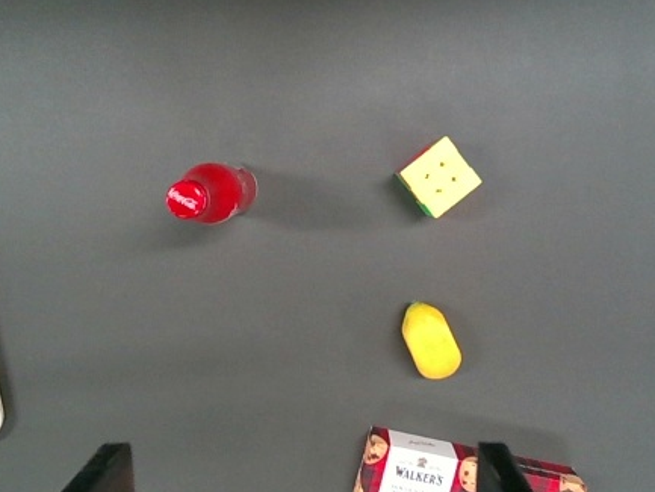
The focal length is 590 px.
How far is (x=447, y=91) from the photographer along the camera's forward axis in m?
0.602

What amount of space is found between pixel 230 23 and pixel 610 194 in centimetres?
43.5

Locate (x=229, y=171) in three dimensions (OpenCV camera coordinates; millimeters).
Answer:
(-85, -64, 510)

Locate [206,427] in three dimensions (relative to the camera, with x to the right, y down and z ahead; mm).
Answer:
(-134, 202, 645)

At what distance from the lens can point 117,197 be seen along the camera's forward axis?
24.12 inches

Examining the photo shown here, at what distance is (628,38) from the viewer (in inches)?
23.47

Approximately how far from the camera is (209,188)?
459 millimetres

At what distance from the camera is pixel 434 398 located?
64.3 centimetres

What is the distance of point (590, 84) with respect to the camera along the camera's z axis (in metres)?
0.602

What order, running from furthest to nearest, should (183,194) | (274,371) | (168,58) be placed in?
(274,371) → (168,58) → (183,194)

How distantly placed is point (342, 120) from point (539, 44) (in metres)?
0.217

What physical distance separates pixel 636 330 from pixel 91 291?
59.5cm

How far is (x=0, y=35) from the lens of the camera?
0.591 metres

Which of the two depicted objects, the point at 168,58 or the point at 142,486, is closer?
the point at 168,58

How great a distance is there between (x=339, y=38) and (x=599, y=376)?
0.463 m

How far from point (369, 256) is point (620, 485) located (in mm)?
397

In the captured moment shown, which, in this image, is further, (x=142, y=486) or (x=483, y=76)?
(x=142, y=486)

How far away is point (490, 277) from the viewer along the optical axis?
2.055 feet

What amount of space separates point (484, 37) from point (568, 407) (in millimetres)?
414

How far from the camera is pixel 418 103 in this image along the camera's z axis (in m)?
0.603

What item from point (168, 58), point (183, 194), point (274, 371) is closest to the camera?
point (183, 194)

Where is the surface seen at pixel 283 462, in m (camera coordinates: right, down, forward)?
(-0.049, 0.243, 0.651)
